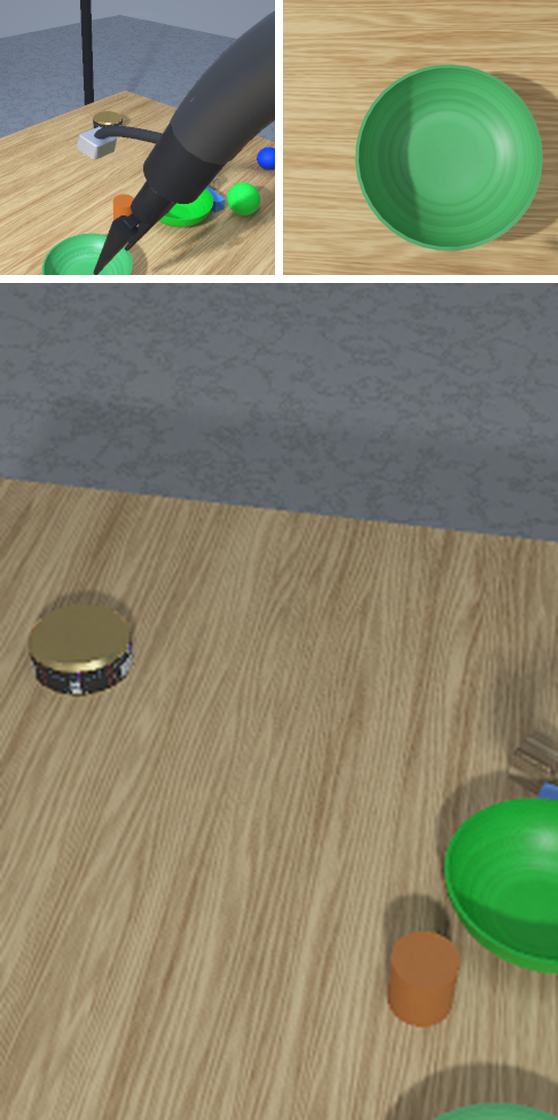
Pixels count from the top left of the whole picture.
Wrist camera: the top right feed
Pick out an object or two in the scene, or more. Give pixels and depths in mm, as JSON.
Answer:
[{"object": "bowl", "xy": [448, 157], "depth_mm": 249}]

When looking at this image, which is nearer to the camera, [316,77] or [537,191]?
[537,191]

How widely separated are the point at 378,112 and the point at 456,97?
0.07 metres

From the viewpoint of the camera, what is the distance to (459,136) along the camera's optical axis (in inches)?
9.86

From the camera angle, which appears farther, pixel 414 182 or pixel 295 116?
pixel 295 116

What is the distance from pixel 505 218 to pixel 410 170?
0.09 meters

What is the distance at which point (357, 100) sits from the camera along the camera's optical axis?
271mm

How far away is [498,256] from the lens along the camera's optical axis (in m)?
0.23

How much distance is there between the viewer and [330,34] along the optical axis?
28.5cm

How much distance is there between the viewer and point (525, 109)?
0.22 m

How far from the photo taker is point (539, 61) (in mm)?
258

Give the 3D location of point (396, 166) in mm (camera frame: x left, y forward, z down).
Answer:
(21, 249, 26)

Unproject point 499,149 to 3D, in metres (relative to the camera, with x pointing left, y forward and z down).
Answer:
(-0.069, 0.242, 0.011)

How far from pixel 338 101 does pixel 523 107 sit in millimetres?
170

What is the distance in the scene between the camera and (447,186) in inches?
9.64

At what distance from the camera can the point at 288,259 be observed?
254mm

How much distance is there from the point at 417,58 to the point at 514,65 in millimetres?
92
